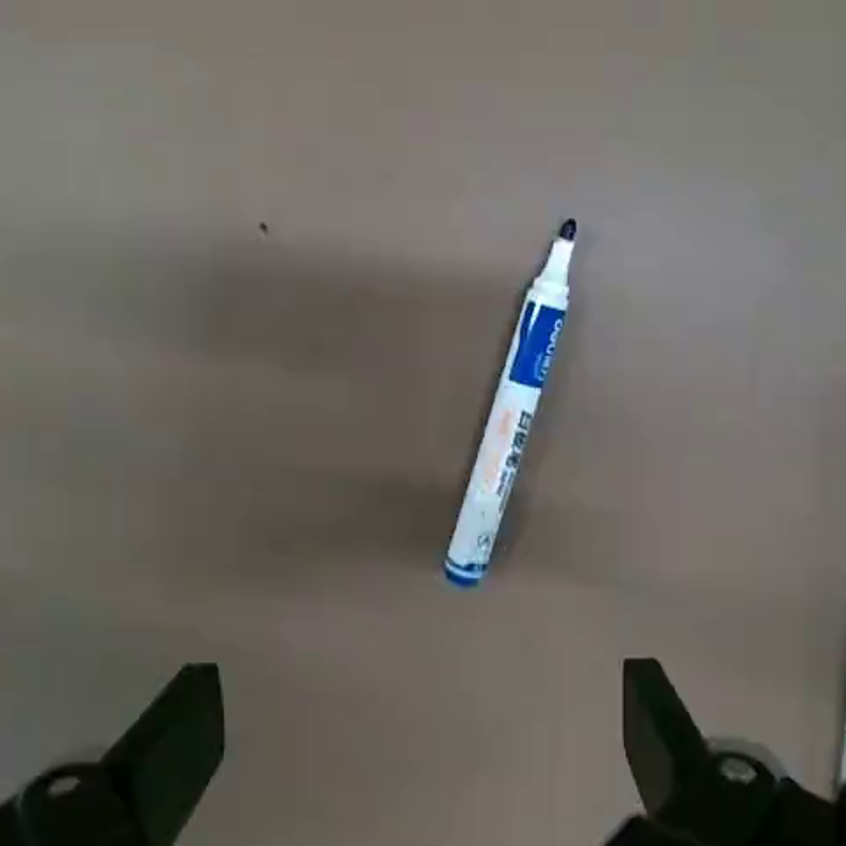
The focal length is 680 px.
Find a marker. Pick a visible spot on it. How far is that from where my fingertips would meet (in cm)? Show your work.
Where the fingertips would meet: pixel (428, 665), depth ≈ 15.6 cm
Marker: pixel (547, 298), depth ≈ 23.3 cm
Forward = object depth − fingertip depth = 23.3 − 15.6 = 7.7 cm
Right of the fingertips ≈ 3.6 cm
Down from the fingertips ≈ -9.8 cm
Distance = √(forward² + right² + down²) = √(7.7² + 3.6² + (-9.8)²) = 13.0 cm
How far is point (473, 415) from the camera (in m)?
0.253
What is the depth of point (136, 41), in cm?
23.4
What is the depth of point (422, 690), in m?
0.277
